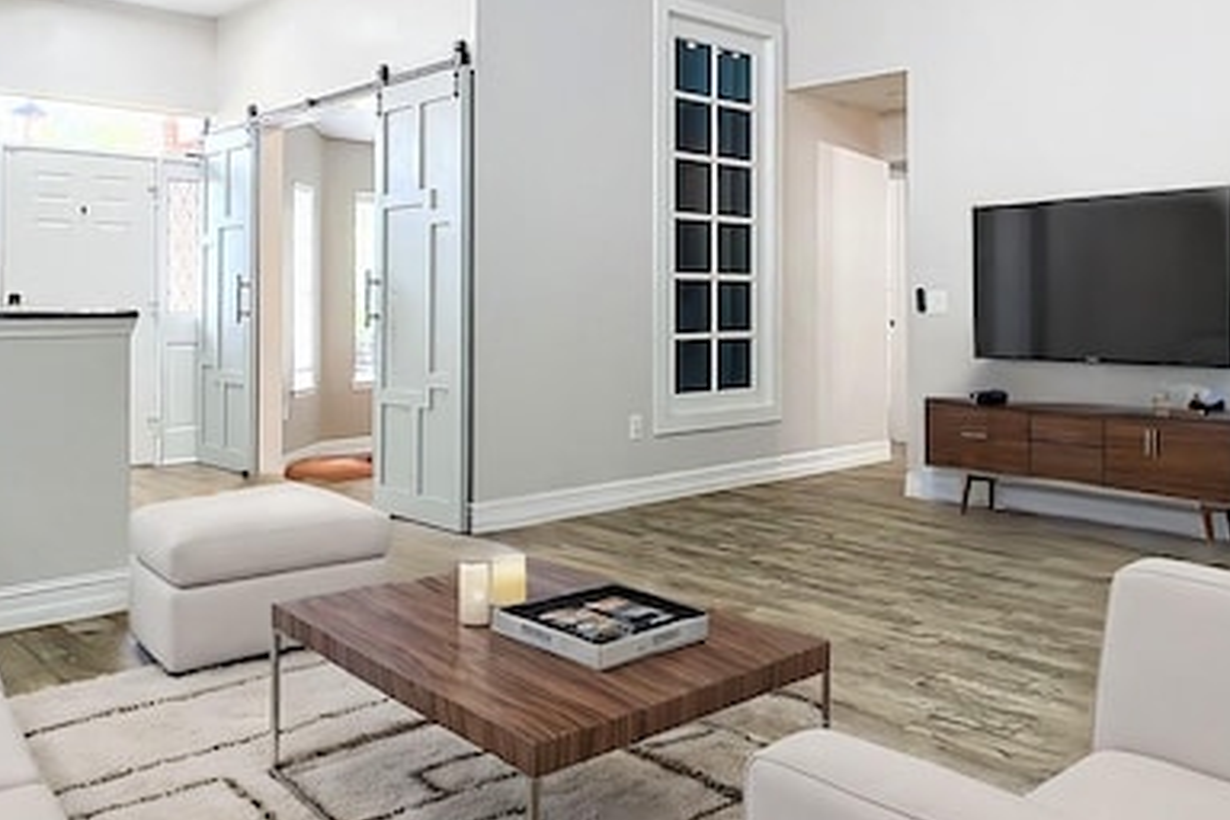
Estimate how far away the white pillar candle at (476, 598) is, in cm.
241.6
